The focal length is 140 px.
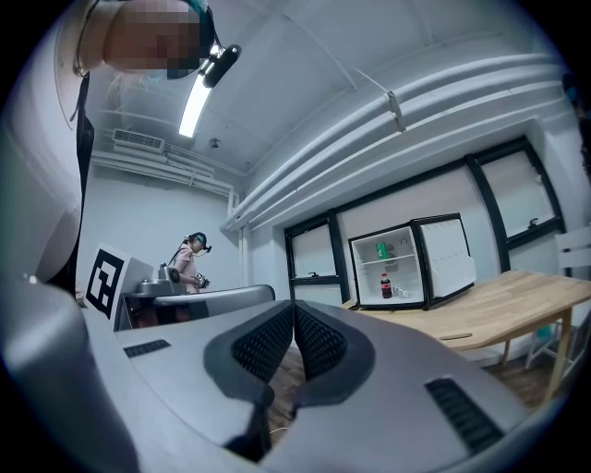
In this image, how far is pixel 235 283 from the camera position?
2429 mm

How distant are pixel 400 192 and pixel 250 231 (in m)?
2.499

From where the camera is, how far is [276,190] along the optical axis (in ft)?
5.388

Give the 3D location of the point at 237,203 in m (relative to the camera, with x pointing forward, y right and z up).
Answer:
(2.704, -1.208, 0.609)

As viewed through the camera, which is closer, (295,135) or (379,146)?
(379,146)

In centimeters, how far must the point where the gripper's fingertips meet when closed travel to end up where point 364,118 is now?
120.1

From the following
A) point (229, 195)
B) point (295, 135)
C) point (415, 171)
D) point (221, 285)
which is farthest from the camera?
point (229, 195)

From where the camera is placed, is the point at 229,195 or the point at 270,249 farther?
the point at 229,195

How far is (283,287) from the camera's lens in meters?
2.043

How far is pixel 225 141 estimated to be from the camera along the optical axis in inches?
82.71

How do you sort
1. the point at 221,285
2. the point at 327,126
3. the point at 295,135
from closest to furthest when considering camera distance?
the point at 327,126 → the point at 295,135 → the point at 221,285

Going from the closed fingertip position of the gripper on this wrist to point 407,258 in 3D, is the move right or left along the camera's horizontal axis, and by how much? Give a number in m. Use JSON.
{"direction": "right", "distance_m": 0.753}

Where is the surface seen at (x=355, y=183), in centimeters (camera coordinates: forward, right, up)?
(132.3, 59.8, 51.2)

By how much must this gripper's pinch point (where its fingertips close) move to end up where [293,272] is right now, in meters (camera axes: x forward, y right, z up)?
(2.068, -0.049, -0.565)

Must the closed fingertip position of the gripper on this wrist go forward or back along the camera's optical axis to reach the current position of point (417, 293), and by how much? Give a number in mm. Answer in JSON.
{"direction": "forward", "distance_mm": 583}

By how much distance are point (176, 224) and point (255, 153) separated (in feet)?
6.359

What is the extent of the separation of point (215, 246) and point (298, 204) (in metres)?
1.738

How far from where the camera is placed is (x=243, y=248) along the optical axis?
2.436 metres

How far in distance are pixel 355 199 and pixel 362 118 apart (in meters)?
0.920

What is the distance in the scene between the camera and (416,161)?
905mm

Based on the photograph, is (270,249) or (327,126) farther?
(270,249)

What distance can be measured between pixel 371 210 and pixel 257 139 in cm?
221.5

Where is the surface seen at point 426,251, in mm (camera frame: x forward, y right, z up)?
(550, 652, -93)

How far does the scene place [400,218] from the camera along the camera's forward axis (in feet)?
4.119

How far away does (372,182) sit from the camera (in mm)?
1238

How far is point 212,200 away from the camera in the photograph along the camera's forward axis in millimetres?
2536

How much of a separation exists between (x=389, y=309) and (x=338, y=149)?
4.150ft
